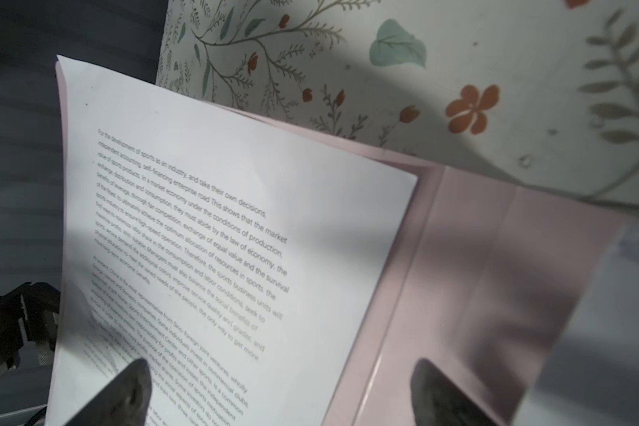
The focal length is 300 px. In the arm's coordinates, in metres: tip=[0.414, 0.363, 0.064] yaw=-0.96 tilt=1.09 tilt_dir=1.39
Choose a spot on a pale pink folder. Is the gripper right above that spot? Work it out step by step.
Pale pink folder: pixel (496, 252)
Spot straight below the gripper: (360, 355)
Gap right in the picture: about 0.049 m
Gap up in the picture: about 0.034 m
Picture right, in the arm's axes = (cos(yaw), sin(yaw)) = (cos(-0.96), sin(-0.96)) = (0.574, -0.819)
Picture up, in the arm's axes = (-sin(yaw), cos(yaw)) = (0.819, 0.574)
Move = gap right * picture right + gap up * picture up = 0.049 * (0.574, -0.819) + 0.034 * (0.819, 0.574) = (0.056, -0.021) m
Goal = tip + move = (0.414, 0.363) + (0.056, -0.021) = (0.470, 0.342) m
Distance to move = sqrt(0.056^2 + (-0.021)^2) = 0.060 m
Lined up (within 0.02 m)? 0.060 >= 0.02, so no
